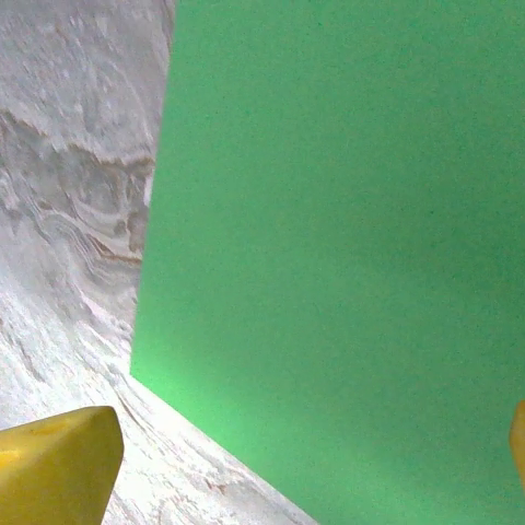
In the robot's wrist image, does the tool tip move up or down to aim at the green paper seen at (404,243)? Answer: Up
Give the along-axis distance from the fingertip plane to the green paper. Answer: 42 millimetres
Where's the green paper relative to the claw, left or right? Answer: Right
